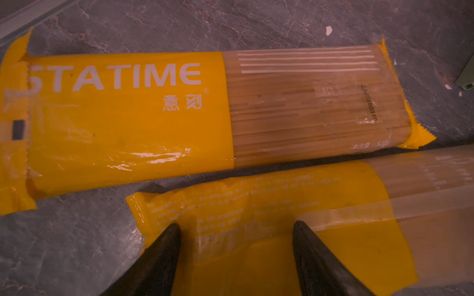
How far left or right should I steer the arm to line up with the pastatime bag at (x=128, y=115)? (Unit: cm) left by 6.0 cm
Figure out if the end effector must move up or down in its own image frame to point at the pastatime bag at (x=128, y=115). up
